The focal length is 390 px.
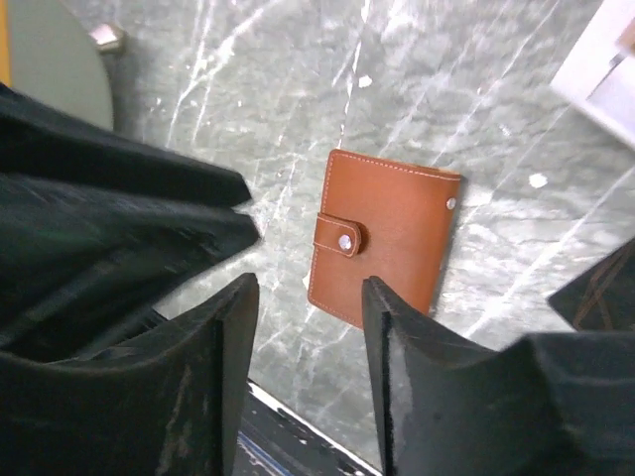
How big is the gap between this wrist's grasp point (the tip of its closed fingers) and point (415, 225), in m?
0.087

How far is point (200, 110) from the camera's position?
317 mm

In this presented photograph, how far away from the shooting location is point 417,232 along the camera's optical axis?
215 mm

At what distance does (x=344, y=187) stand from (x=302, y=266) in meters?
0.078

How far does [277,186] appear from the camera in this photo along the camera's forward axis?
28.6 cm

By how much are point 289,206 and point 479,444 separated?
244 mm

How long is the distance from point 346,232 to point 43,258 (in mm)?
158

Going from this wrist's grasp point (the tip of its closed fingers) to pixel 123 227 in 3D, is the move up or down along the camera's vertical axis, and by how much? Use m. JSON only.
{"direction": "up", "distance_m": 0.019}

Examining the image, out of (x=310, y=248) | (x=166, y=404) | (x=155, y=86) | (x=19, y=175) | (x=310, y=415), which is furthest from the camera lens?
(x=155, y=86)

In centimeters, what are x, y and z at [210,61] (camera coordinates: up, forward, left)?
(13.4, 30.1, 8.9)

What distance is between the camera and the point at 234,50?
0.286m

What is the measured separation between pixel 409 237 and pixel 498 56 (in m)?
0.102

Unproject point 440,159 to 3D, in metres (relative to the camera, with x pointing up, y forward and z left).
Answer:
(0.042, 0.217, -0.064)

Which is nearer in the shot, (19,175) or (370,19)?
(19,175)

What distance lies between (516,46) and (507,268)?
111 mm

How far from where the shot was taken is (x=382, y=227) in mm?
225

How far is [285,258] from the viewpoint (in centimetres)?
29.4

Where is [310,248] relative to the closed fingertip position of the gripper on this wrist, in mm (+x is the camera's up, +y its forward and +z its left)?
(7, 129, 8)

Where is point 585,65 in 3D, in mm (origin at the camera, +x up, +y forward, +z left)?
(61, 139, -94)

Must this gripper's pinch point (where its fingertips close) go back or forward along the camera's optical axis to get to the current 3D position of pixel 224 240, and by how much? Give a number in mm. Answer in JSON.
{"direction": "back", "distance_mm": 25}

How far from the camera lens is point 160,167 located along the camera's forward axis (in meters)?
0.130

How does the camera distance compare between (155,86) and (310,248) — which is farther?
(155,86)

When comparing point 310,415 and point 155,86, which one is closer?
point 310,415

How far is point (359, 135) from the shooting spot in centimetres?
24.2

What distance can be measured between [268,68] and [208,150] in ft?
0.286

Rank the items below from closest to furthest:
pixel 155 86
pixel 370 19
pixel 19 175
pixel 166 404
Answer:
pixel 166 404, pixel 19 175, pixel 370 19, pixel 155 86

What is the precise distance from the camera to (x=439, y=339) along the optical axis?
0.267 feet
